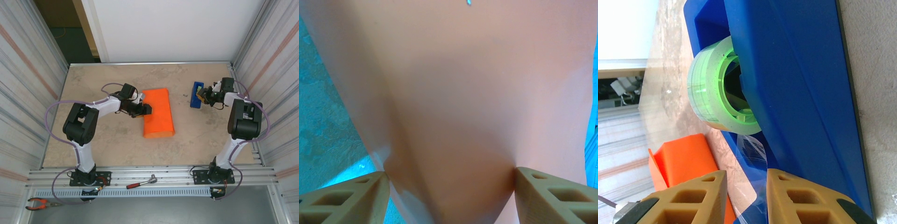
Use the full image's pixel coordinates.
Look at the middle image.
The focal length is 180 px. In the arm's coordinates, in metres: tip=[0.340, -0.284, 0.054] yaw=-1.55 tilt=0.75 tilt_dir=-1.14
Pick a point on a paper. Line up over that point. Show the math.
Paper: pixel (462, 93)
Going straight down, the gripper lands at: (448, 177)
Offset right in the picture ~ 0.013 m
Offset up in the picture ~ 0.043 m
Picture right, in the arm's axes = (cos(yaw), sin(yaw)) = (cos(-1.55), sin(-1.55)) = (0.021, -1.000)
Picture up, in the arm's axes = (-sin(yaw), cos(yaw)) = (1.000, 0.021)
Move = offset right * picture right + offset up * picture up = 0.013 * (0.021, -1.000) + 0.043 * (1.000, 0.021) = (0.043, -0.012) m
Target = tip + move = (0.340, -0.284) + (0.043, -0.012) = (0.383, -0.296) m
Distance to move = sqrt(0.043**2 + (-0.012)**2) = 0.045 m
Lined up to begin with (within 0.02 m)? 0.045 >= 0.02, so no
